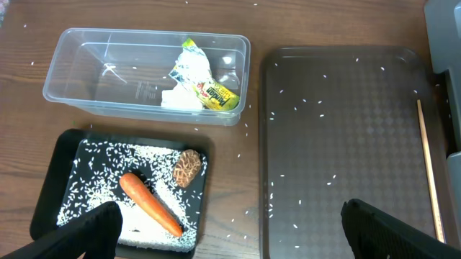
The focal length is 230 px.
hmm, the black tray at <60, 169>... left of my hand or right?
left
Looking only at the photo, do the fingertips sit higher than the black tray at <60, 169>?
no
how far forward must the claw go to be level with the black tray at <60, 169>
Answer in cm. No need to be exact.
26 cm
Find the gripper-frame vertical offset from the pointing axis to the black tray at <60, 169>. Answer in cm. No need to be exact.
down by 17 cm
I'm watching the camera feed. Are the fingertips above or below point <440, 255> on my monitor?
above
